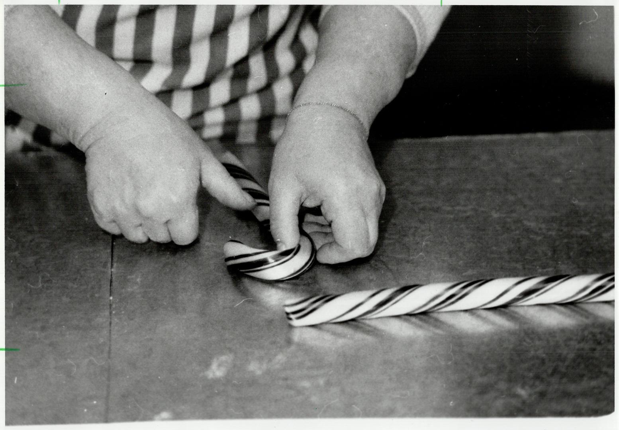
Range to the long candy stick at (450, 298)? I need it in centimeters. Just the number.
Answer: 73.0
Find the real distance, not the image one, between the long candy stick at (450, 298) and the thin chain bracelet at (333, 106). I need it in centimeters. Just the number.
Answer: 20.5
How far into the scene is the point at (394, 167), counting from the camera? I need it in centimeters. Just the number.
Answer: 90.8
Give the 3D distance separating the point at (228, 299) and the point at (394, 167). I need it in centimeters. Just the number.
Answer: 24.3
